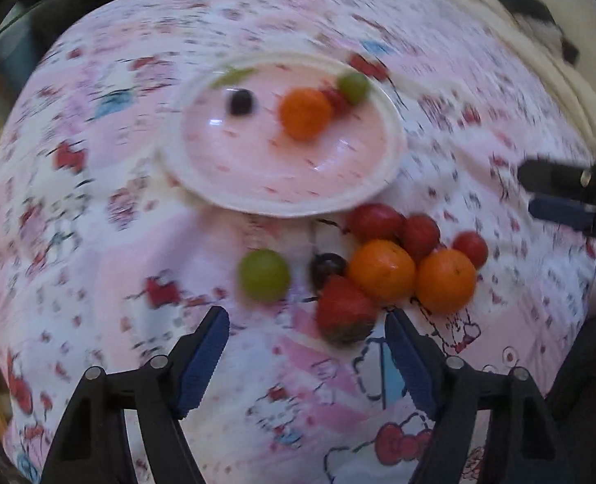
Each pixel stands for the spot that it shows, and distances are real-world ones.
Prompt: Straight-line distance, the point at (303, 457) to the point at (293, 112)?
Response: 22.4 cm.

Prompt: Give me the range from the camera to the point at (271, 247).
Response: 16.3 cm.

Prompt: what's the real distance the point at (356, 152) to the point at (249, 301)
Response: 14.4 cm.

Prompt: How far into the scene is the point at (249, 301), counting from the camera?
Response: 15.0 cm.

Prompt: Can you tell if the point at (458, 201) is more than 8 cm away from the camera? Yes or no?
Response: Yes.

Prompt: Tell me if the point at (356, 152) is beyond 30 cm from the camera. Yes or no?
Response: No.

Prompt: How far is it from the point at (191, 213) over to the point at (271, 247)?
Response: 5.7 cm.

